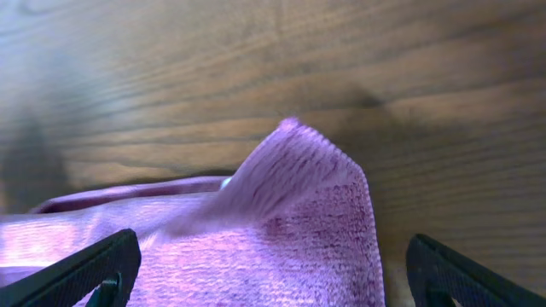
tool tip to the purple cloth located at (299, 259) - 2 inches
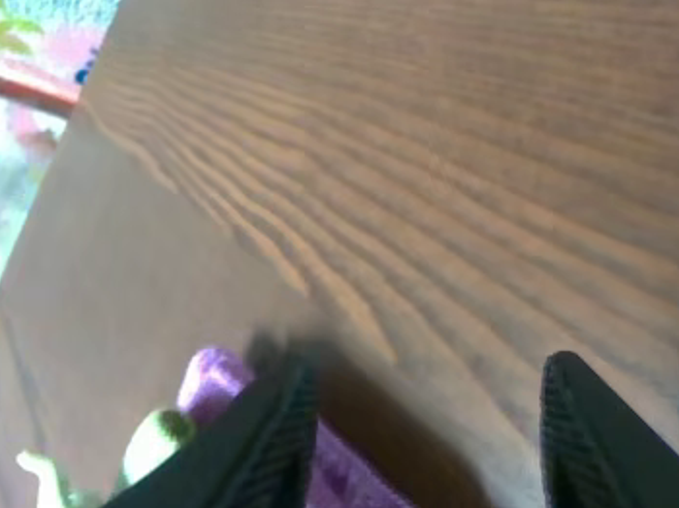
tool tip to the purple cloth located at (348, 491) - 5 inches
